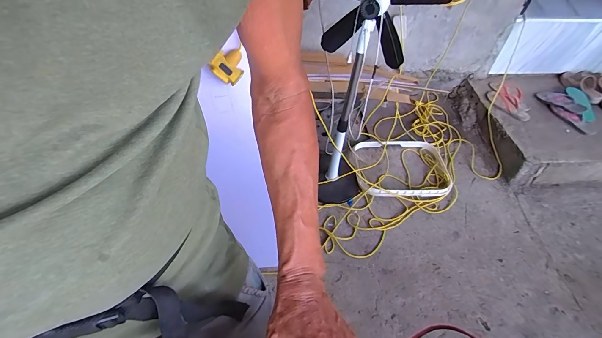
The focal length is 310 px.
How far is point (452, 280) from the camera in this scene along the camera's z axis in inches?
47.00

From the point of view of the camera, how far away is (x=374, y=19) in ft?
2.780

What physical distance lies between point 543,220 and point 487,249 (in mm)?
346

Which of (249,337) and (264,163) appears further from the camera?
(249,337)

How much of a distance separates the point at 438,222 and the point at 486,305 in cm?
34.7

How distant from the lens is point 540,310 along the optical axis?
1.137m

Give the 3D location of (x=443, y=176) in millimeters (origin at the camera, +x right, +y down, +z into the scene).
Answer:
(683, 35, 1477)

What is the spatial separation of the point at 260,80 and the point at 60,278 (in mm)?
253

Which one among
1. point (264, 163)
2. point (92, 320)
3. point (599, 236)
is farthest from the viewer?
point (599, 236)

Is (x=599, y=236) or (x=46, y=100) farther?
(x=599, y=236)

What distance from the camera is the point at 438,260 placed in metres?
1.244

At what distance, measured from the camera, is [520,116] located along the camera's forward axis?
5.094ft

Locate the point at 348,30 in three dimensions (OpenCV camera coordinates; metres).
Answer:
(0.144, -0.423, 0.932)

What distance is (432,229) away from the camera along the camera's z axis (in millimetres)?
1325

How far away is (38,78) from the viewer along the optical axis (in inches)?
5.89

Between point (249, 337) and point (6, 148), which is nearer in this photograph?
point (6, 148)

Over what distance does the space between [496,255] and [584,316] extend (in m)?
0.323

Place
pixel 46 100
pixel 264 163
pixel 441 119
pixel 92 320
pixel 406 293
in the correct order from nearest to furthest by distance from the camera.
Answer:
pixel 46 100 → pixel 92 320 → pixel 264 163 → pixel 406 293 → pixel 441 119

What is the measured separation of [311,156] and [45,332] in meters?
0.276

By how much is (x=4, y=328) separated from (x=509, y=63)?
2.038 m

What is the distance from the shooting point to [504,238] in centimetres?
131.1

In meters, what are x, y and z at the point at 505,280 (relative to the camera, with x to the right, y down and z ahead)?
(0.795, 0.434, 1.200)

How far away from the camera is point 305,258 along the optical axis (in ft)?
1.081
